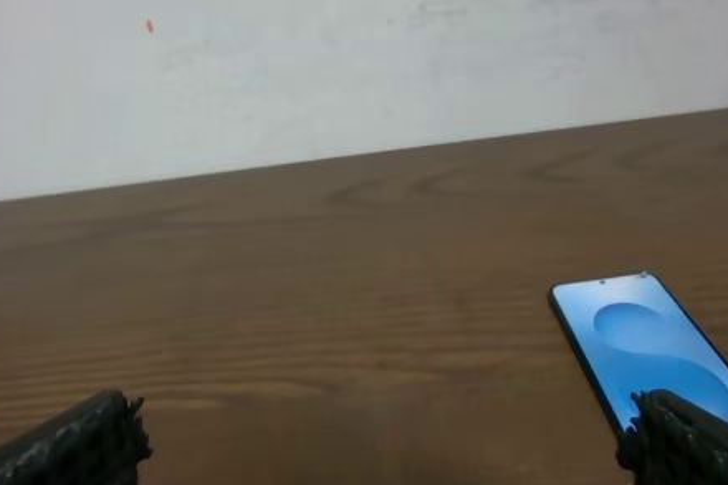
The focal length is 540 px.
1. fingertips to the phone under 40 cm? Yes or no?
Yes
